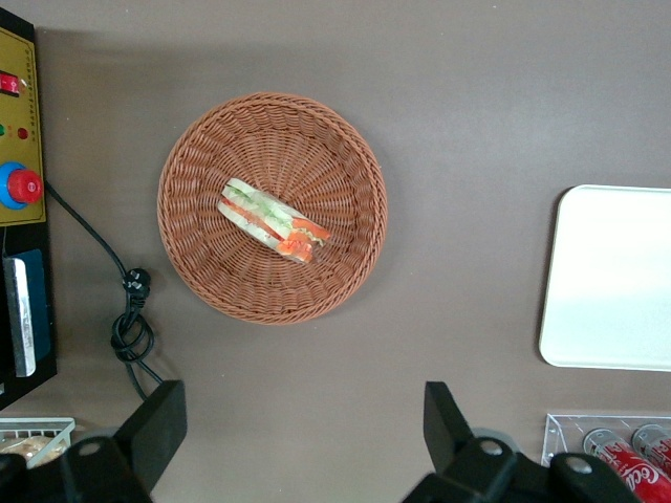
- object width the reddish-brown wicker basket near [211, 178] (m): 0.29
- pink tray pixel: No pink tray in view
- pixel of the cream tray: [613, 277]
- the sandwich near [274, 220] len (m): 0.14
